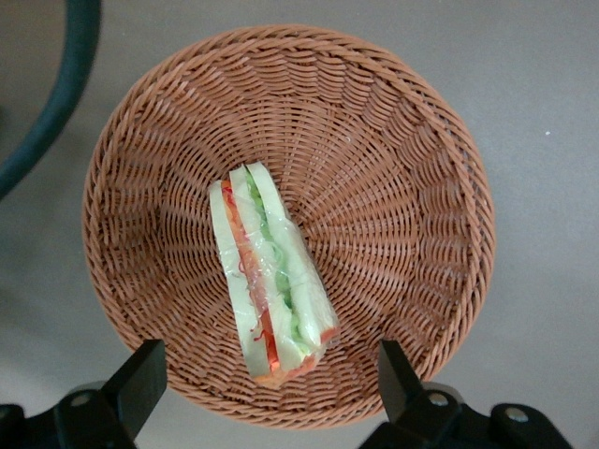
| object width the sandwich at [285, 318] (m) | 0.055 |
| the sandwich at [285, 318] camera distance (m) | 0.198 |
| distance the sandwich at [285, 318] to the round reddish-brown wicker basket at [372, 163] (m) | 0.139 |
